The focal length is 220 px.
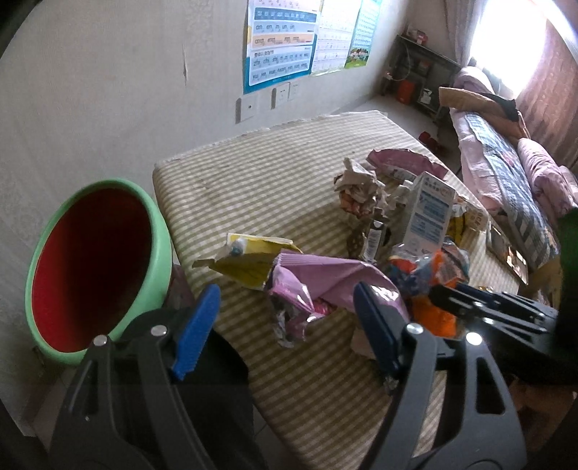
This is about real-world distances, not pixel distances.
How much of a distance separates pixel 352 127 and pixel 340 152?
0.382 ft

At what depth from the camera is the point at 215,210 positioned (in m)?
0.258

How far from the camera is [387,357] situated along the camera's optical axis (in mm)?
64

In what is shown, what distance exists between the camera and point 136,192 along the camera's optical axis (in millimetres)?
220

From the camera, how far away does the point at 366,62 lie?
1141 mm

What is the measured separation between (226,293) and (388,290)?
0.148 m

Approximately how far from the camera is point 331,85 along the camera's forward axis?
98.6cm

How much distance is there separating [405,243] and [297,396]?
189mm

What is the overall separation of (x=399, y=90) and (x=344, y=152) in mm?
2205

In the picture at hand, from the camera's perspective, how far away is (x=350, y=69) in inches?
40.45

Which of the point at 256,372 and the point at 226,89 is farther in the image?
the point at 226,89

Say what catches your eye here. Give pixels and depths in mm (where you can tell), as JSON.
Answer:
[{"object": "striped table", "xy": [252, 188], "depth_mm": 287}, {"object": "wall", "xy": [107, 90]}, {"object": "window", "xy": [506, 32]}]

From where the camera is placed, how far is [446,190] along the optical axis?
215 millimetres

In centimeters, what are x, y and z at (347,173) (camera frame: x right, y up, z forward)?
(6.3, 6.5, 22.6)

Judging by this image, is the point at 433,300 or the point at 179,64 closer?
the point at 433,300

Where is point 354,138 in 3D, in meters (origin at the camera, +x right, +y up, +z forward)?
(0.127, 0.186, 0.388)

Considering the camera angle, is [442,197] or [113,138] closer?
[442,197]

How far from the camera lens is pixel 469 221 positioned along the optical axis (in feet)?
0.929
